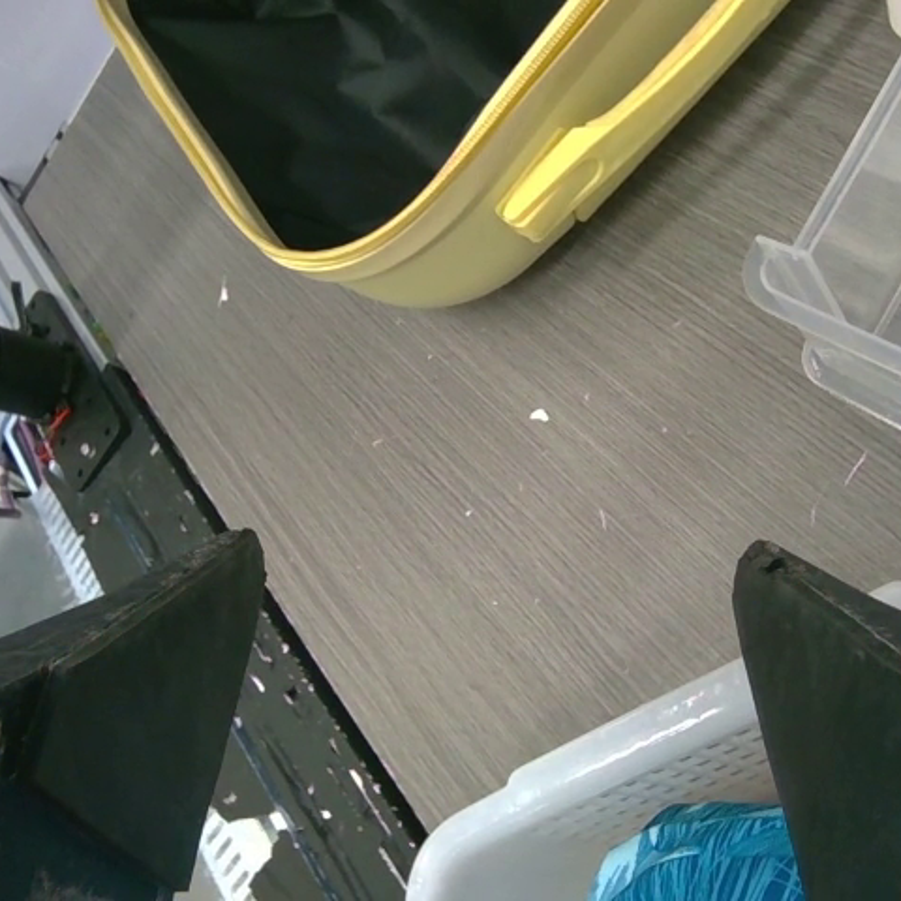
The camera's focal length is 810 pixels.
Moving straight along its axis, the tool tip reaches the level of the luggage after 37.1 cm.
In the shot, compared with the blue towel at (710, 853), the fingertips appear higher.
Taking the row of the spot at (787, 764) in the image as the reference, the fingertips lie above it.
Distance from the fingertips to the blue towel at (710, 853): 14.5 cm.
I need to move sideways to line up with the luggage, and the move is 5.3 cm left.
